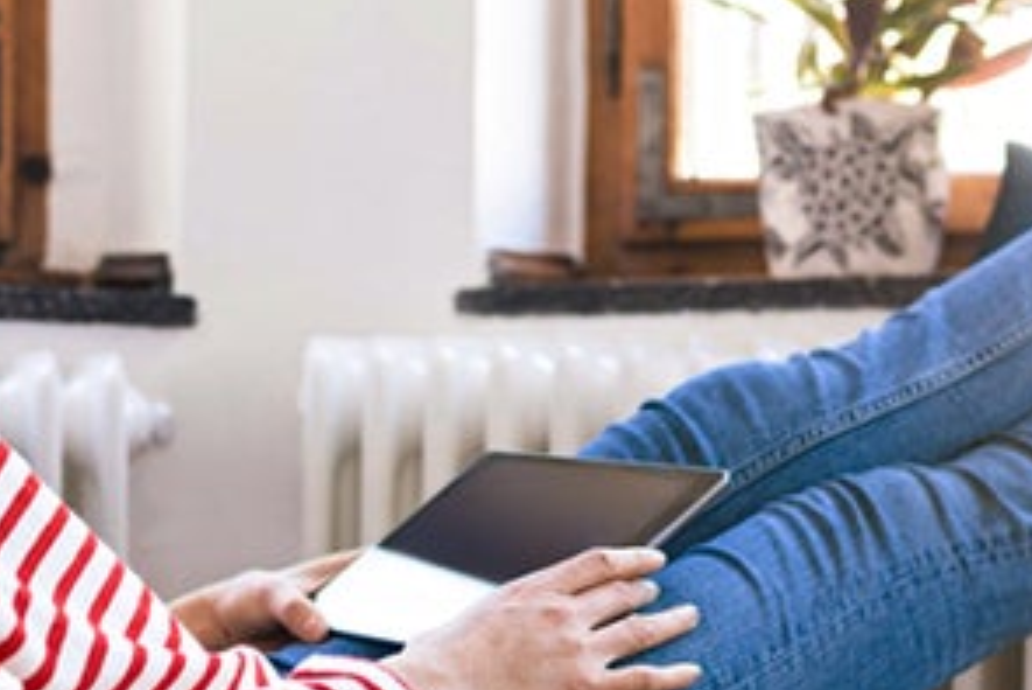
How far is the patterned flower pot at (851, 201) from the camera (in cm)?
226.0
